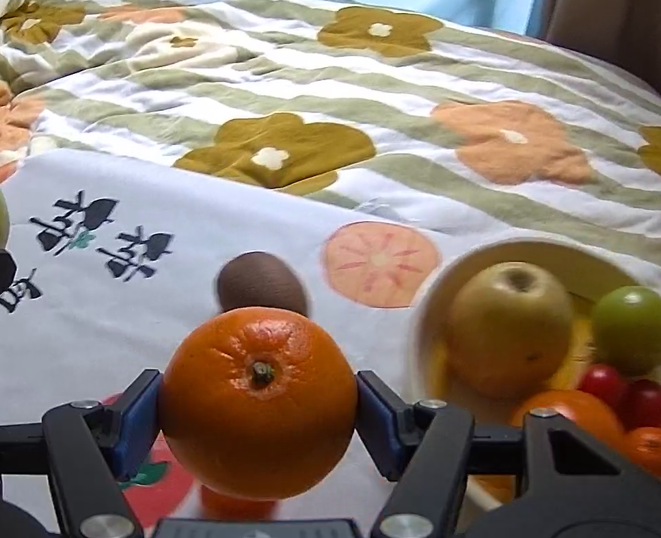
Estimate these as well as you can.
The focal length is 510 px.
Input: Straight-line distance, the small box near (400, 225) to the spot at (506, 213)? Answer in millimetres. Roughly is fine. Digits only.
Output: Not in the image.
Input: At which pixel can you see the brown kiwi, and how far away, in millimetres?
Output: (261, 283), 286 mm
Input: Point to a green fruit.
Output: (632, 328)
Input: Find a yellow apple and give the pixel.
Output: (507, 337)
